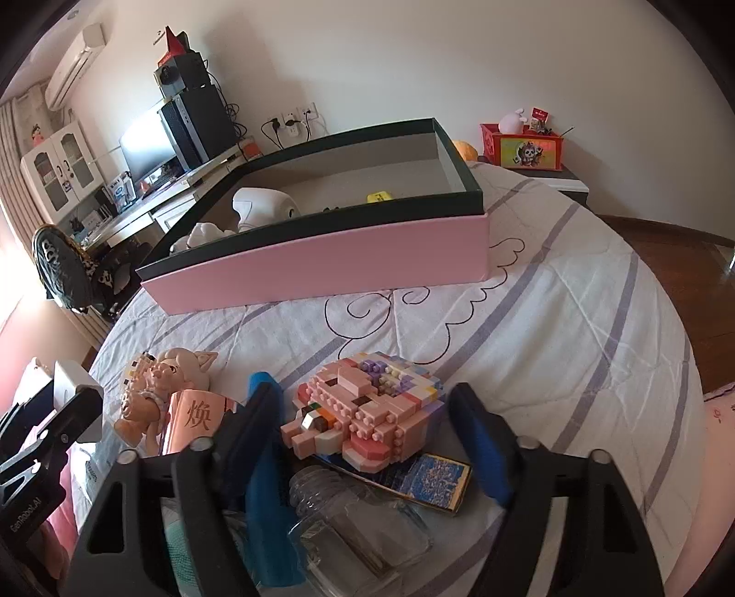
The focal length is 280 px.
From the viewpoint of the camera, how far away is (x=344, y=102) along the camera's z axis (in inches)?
39.83

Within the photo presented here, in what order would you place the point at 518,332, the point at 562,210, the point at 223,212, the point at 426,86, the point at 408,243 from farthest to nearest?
the point at 426,86
the point at 223,212
the point at 562,210
the point at 408,243
the point at 518,332

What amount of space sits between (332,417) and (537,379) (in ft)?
0.305

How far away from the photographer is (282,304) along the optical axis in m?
0.194

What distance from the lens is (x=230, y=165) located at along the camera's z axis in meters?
1.052

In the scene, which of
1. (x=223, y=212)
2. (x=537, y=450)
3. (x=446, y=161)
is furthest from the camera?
(x=223, y=212)

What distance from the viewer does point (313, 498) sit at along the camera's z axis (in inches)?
3.50

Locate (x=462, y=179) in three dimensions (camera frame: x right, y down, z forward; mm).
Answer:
(66, -89, 163)

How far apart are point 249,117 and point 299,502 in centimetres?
154.8

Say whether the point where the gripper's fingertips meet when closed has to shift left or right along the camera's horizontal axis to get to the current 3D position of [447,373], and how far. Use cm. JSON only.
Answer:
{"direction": "right", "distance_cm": 3.9}

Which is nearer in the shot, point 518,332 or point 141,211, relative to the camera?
point 518,332

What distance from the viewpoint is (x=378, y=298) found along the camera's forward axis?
0.568 feet

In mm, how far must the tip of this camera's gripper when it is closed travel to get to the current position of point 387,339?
34

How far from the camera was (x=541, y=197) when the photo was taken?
0.676 ft

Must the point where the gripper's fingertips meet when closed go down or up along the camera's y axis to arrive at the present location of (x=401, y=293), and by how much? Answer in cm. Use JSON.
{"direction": "up", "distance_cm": 4.9}

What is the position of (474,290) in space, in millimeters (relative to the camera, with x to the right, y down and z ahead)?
(66, -14, 157)

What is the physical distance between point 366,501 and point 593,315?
5.84 inches

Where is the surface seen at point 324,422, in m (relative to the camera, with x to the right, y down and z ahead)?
(-0.012, 0.035, 0.087)

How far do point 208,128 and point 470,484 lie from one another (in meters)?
1.402

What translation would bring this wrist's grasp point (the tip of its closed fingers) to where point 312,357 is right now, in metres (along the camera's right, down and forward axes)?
(-0.029, -0.013, 0.027)

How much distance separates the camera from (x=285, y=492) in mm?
94

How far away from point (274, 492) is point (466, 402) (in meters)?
0.081

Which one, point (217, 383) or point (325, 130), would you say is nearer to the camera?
point (217, 383)

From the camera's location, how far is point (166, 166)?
120.7cm

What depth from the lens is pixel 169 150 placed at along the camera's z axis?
1.066 meters

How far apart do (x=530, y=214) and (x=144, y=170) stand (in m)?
1.887
